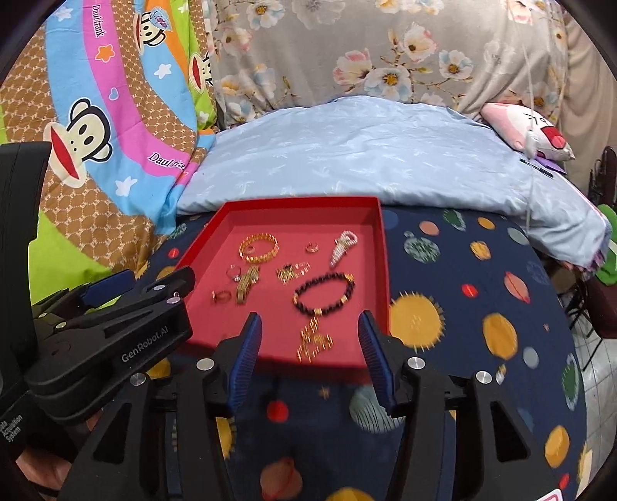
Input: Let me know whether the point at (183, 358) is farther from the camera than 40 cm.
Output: no
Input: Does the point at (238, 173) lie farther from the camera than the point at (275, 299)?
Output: yes
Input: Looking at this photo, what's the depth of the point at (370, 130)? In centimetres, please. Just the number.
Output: 64.2
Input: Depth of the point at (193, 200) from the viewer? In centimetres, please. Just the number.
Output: 42.5
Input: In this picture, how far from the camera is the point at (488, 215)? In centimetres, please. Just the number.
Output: 34.6
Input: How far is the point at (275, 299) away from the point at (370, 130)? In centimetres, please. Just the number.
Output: 62.0
